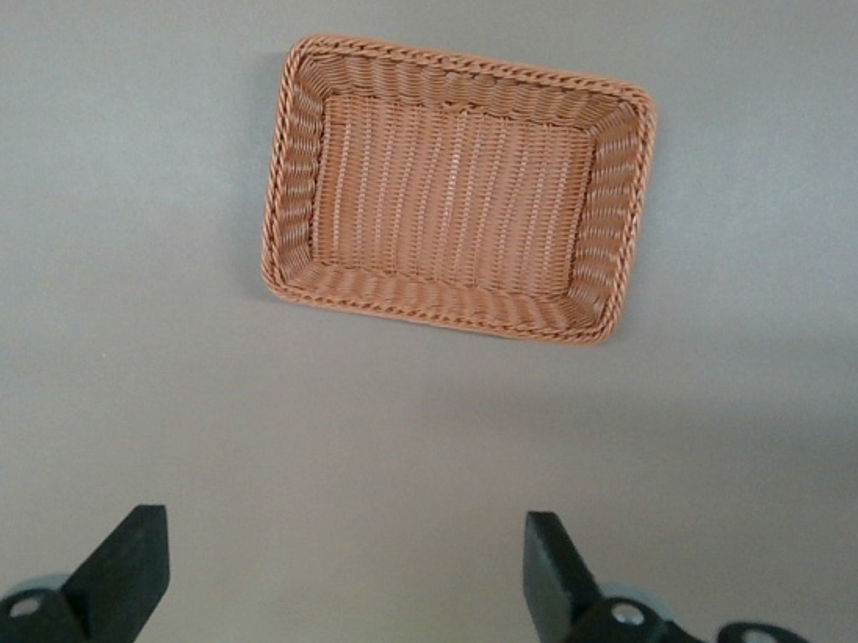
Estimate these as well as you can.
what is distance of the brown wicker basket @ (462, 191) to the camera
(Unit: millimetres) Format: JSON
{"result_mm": 616}
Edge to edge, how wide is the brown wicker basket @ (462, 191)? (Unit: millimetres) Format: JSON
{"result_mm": 242}
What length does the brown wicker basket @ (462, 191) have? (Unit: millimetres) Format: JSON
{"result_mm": 341}
